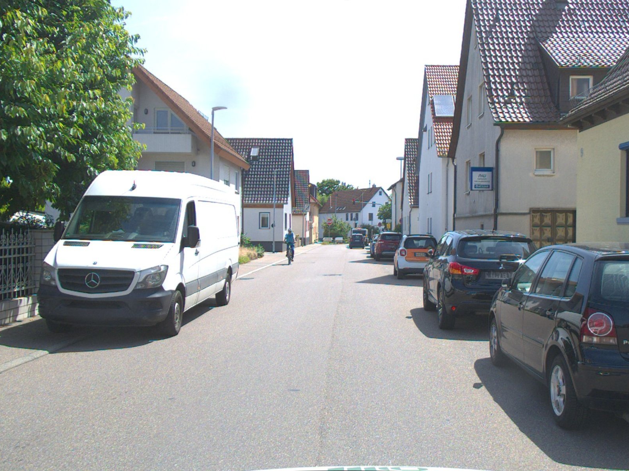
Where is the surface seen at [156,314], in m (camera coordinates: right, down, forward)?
(-2.25, 1.08, 9.19)

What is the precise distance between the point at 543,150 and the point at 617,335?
59.3ft

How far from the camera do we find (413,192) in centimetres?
5268

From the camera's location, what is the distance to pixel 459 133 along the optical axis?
2941 centimetres

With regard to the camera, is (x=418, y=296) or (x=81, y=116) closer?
(x=81, y=116)

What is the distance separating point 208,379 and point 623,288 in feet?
14.1

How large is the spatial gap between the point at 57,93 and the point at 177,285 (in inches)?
135

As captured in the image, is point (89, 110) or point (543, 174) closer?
point (89, 110)

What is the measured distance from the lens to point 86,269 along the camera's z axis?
9157 millimetres

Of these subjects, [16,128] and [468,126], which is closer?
[16,128]

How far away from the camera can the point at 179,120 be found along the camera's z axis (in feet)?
112

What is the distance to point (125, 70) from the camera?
13.1m

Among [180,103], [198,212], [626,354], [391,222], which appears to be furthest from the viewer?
[391,222]

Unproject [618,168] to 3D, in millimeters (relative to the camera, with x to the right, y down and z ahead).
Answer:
(5897, -1241, 12071)

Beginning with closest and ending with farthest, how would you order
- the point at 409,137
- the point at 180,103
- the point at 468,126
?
the point at 468,126 < the point at 180,103 < the point at 409,137

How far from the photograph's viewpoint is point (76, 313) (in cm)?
912

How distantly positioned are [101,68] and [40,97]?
146 inches

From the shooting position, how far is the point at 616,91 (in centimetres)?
1144

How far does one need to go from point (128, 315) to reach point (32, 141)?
8.92 feet

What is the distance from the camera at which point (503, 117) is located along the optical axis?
831 inches

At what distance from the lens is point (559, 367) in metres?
5.17

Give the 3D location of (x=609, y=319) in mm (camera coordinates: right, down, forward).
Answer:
(2259, 614, 4762)

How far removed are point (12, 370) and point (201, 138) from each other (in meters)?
25.4
